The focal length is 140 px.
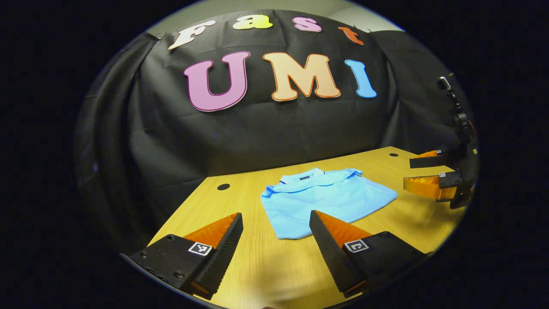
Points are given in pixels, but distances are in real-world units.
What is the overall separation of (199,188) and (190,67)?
25.36 inches

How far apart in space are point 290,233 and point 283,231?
0.051 feet

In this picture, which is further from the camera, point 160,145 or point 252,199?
point 160,145

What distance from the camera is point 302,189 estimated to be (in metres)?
0.411

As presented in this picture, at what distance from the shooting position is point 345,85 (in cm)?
51.3

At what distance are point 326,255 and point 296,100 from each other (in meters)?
0.586

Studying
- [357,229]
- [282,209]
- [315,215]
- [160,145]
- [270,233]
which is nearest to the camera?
[357,229]

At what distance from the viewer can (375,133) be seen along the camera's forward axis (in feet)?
2.004

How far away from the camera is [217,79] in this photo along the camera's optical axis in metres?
0.464

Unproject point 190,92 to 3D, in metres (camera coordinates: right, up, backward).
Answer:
(-0.379, 0.338, -0.466)

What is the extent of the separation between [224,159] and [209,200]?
25.1 cm

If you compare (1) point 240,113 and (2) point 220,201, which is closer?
(2) point 220,201

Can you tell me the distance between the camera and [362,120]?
58.4 cm

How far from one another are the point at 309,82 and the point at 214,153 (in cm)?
55.9

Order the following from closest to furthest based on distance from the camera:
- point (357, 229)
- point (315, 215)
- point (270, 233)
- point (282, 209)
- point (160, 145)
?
point (357, 229), point (315, 215), point (270, 233), point (282, 209), point (160, 145)

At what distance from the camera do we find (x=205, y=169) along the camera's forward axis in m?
0.609

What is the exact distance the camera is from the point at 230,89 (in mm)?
489

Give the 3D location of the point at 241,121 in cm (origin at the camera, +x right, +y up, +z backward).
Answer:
(-13.7, 17.5, -54.7)

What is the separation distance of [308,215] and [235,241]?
0.223 m

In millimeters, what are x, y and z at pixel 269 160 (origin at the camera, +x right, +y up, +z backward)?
(-21, -12, -621)

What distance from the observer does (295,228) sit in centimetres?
25.4

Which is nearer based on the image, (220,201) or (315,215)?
(315,215)

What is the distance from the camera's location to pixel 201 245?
0.222 feet
